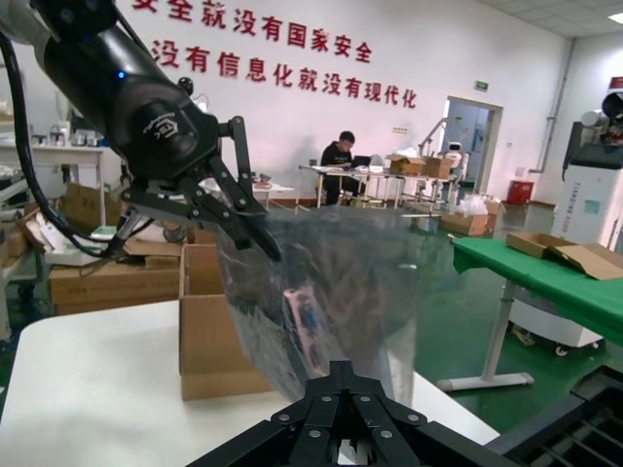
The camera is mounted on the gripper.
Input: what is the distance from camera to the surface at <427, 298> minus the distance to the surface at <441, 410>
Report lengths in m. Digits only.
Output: 2.34
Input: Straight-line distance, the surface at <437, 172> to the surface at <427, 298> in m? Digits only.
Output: 2.57
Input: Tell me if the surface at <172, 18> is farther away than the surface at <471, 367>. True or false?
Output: true
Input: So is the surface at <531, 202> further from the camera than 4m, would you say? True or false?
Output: true
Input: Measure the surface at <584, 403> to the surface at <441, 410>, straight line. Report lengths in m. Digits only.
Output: 0.23
